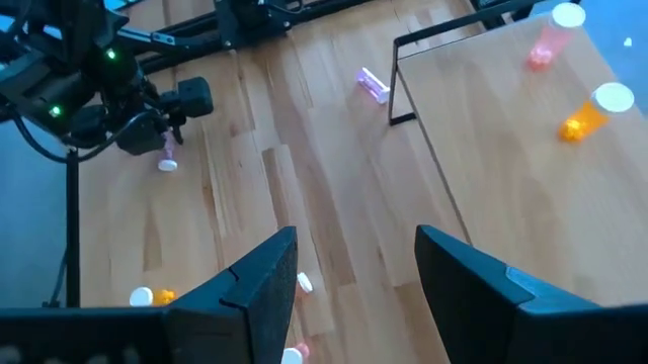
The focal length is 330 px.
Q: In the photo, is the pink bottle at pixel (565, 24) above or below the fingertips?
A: above
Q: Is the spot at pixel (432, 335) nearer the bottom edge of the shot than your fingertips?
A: yes
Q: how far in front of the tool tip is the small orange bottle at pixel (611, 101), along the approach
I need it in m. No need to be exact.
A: roughly 0.17 meters
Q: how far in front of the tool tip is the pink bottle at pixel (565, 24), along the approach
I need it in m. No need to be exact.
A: roughly 0.22 meters
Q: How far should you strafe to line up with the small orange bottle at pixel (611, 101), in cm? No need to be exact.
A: right: 21 centimeters
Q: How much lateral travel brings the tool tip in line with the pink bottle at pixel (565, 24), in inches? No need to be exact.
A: right: 8 inches
